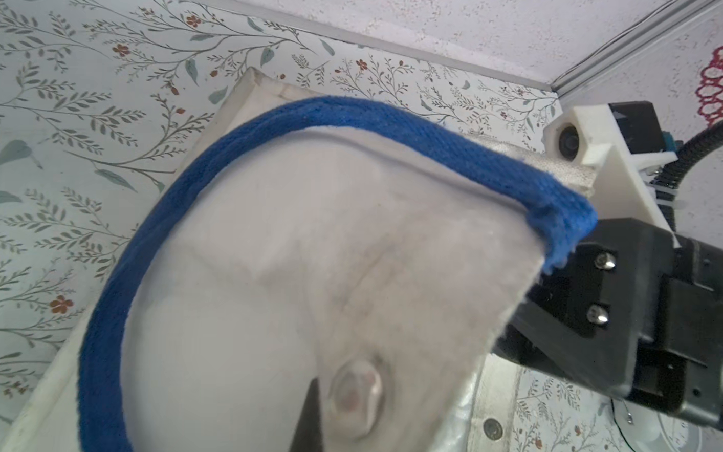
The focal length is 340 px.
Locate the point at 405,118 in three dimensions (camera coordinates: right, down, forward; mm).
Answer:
(16, -37, 125)

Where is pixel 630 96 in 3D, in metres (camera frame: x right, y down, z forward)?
(0.539, -0.246, 0.706)

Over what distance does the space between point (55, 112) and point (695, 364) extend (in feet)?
1.488

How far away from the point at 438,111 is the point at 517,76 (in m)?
0.306

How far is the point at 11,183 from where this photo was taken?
10.58 inches

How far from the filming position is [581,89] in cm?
75.8

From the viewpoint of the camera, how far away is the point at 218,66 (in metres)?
0.382

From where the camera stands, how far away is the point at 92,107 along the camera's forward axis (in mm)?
310

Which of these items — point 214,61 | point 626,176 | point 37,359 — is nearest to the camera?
point 626,176

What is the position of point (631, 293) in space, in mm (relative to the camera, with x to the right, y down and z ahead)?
(101, 23, 138)

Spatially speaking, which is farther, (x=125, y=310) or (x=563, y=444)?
(x=563, y=444)

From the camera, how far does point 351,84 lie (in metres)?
0.472

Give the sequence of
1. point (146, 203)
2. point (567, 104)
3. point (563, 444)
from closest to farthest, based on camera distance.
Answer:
point (146, 203) → point (563, 444) → point (567, 104)

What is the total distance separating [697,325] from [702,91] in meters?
0.724

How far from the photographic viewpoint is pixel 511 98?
25.64 inches

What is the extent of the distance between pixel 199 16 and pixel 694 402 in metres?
0.495

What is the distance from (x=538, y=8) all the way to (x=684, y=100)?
0.318m

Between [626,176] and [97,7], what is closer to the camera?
[626,176]

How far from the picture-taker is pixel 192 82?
1.189 feet

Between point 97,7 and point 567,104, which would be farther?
point 567,104

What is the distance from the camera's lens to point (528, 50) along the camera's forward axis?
0.672m

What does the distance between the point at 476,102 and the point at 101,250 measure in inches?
22.45

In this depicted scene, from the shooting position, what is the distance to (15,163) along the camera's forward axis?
0.895ft
